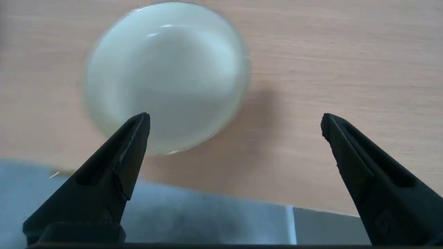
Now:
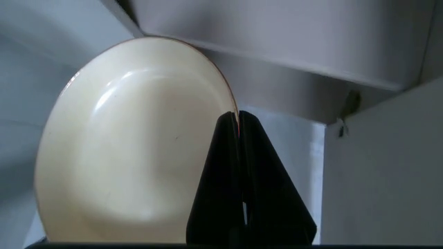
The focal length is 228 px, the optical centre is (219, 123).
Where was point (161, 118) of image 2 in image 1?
out of view
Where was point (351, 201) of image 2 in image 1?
out of view
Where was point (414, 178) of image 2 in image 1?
out of view
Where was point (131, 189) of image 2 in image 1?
out of view
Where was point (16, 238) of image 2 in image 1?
out of view
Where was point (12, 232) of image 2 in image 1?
out of view
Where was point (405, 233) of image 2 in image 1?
out of view
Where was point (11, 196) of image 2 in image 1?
out of view
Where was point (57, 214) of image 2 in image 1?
out of view
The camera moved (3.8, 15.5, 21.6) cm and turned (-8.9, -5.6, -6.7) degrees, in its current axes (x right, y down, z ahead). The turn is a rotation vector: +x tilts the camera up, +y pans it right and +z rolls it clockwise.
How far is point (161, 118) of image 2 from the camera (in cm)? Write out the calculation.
In image 1: out of view, so can't triangulate
Depth by eye: about 16.8 cm
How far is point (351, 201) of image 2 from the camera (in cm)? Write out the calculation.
In image 1: out of view, so can't triangulate
Depth by eye: about 33.1 cm
